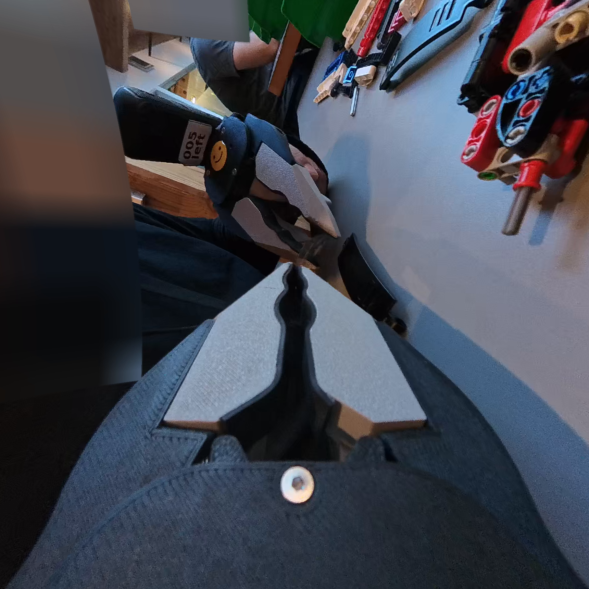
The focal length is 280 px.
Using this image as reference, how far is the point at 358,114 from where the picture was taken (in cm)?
29.3

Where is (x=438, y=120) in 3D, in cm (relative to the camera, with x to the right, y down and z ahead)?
(8.7, -10.6, 16.7)

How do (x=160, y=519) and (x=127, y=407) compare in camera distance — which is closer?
(x=160, y=519)

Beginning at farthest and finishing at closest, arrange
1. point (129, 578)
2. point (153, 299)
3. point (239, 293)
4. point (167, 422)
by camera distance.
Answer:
1. point (239, 293)
2. point (153, 299)
3. point (167, 422)
4. point (129, 578)

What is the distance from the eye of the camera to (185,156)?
24.5 cm

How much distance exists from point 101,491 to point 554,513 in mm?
112

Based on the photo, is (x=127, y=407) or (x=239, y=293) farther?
(x=239, y=293)

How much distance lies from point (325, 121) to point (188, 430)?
1.484ft

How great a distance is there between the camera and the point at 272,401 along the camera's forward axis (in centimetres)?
7.1

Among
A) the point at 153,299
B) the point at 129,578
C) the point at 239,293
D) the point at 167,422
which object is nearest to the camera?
the point at 129,578

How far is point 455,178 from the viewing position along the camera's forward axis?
0.141 meters

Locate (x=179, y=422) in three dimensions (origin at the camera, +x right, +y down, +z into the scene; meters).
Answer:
(-0.027, 0.030, 0.064)

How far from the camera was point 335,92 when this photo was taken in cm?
37.9

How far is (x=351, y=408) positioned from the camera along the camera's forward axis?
0.220ft

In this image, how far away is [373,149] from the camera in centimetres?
23.8

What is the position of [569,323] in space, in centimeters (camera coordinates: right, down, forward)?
(8.3, 0.9, 8.3)

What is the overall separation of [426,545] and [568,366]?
0.073 metres

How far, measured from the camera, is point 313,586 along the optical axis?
0.128 ft

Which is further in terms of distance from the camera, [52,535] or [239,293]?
[239,293]

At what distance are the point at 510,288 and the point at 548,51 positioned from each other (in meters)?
0.071

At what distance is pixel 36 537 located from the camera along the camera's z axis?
0.177 meters

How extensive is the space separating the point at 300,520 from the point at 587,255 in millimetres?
108

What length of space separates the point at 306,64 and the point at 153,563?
3.119 ft
